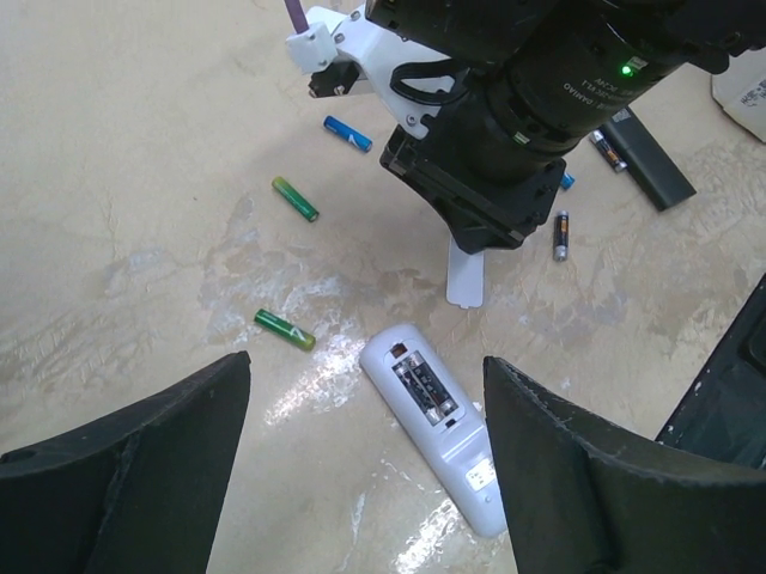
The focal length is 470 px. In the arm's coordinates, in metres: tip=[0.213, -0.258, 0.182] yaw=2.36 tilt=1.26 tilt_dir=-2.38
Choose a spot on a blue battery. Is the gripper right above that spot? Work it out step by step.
Blue battery: pixel (333, 124)
Spot straight below the gripper: (352, 432)
Offset right in the image ≈ -0.022 m
Offset up in the image ≈ 0.238 m
Image right, in the arm's axes = (cos(yaw), sin(yaw)) = (cos(2.36), sin(2.36)) = (-0.710, 0.704)
Image up, in the arm's axes = (-sin(yaw), cos(yaw)) = (-0.704, -0.710)
Move = offset right × image right + offset up × image up = -0.022 × (-0.710, 0.704) + 0.238 × (-0.704, -0.710) = (-0.152, -0.184) m
Target = tip + move = (0.213, -0.258) + (-0.152, -0.184) = (0.061, -0.442) m
Distance to move = √((-0.152)² + (-0.184)²) = 0.239 m
Lined up (within 0.02 m)? 0.239 ≥ 0.02, so no
